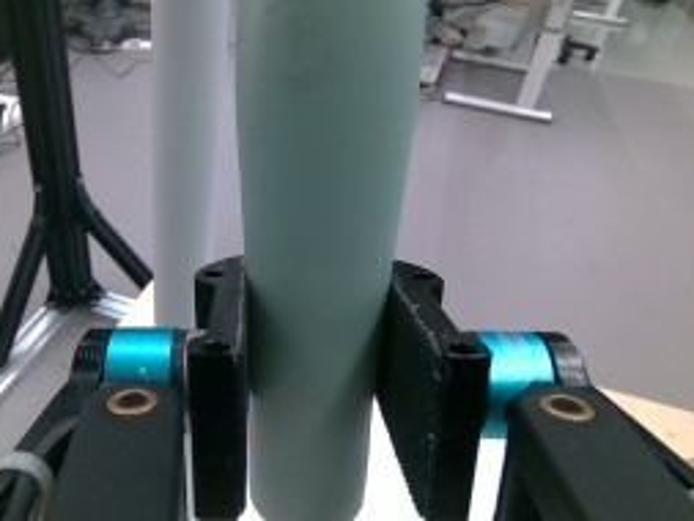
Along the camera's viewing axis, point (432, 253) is 1.865 metres out.
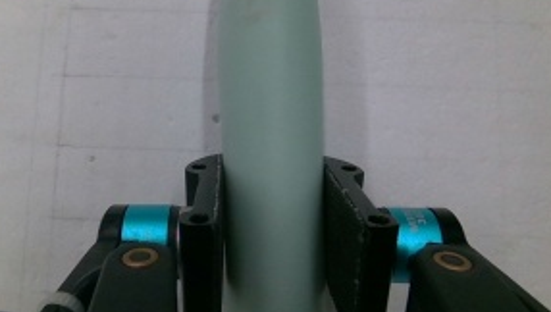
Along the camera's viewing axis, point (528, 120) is 0.122 metres out.
